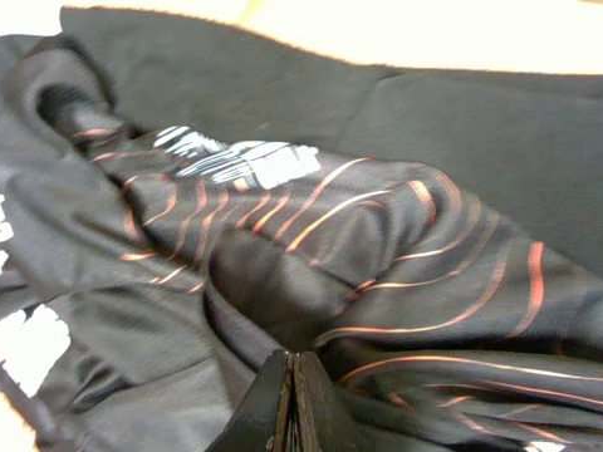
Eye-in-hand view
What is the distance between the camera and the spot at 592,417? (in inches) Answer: 4.3in
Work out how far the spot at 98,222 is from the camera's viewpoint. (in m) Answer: 0.161m
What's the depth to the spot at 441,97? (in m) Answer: 0.142m
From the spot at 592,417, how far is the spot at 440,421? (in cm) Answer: 3.9cm
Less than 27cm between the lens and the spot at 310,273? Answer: yes
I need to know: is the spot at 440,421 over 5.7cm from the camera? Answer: yes
